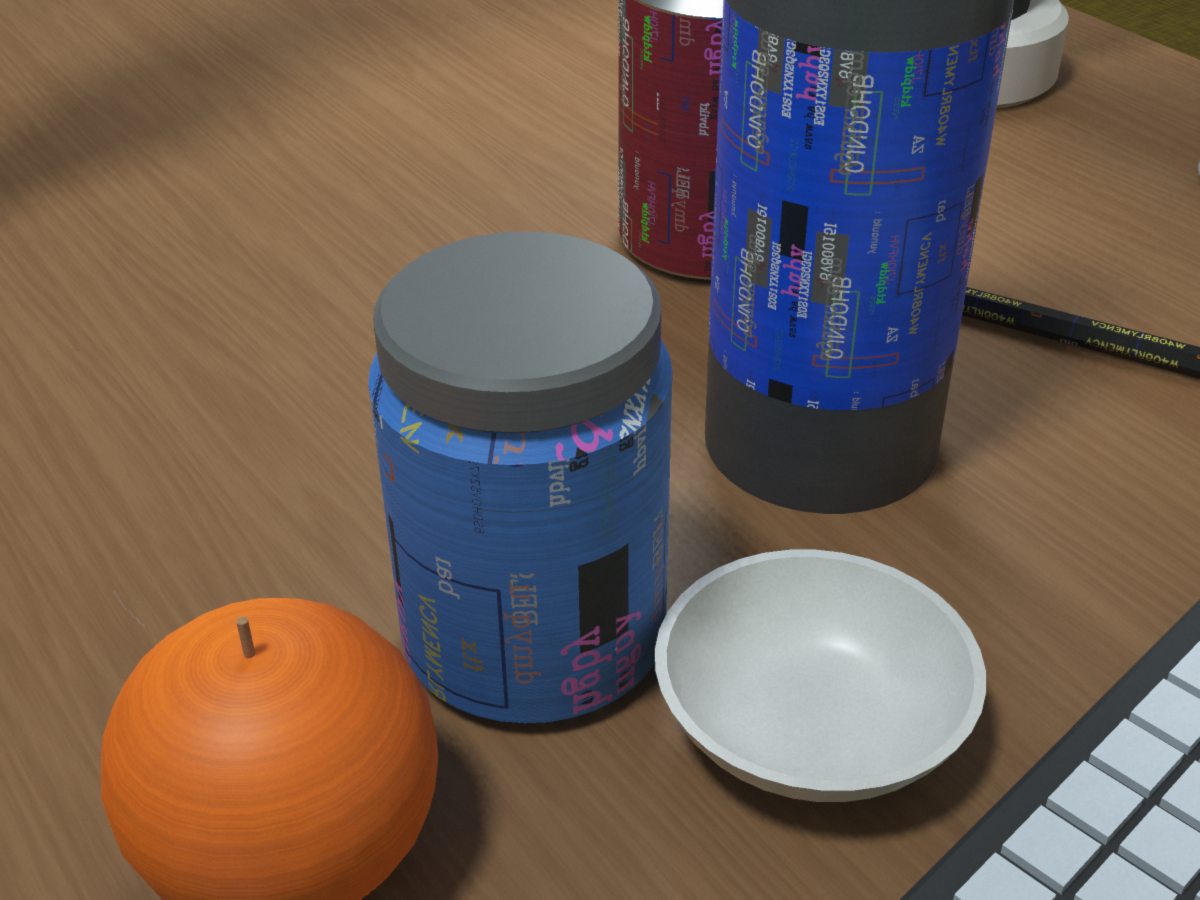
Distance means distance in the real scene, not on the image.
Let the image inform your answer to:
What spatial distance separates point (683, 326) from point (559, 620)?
0.201 meters

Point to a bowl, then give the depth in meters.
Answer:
(820, 674), 0.404 meters

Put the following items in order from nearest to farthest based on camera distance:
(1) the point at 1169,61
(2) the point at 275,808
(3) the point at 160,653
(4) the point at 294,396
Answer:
(2) the point at 275,808
(3) the point at 160,653
(4) the point at 294,396
(1) the point at 1169,61

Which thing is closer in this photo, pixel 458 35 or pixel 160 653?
pixel 160 653

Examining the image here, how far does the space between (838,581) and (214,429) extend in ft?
0.711

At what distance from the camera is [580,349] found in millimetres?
336

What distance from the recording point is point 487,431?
335 mm

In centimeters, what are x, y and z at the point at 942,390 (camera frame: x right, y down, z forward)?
(10.4, -1.8, 45.4)

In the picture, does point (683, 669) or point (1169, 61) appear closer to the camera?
point (683, 669)

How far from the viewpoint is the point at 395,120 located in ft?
2.224

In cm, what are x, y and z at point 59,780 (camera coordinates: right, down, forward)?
(-13.8, 8.5, 38.4)

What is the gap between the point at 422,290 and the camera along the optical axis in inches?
14.01

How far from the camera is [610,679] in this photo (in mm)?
389

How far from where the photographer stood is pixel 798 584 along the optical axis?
1.354 feet

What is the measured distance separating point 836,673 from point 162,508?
0.702 feet

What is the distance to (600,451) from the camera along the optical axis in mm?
340

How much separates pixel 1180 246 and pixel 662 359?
1.024 ft

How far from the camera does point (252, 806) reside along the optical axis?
0.306m
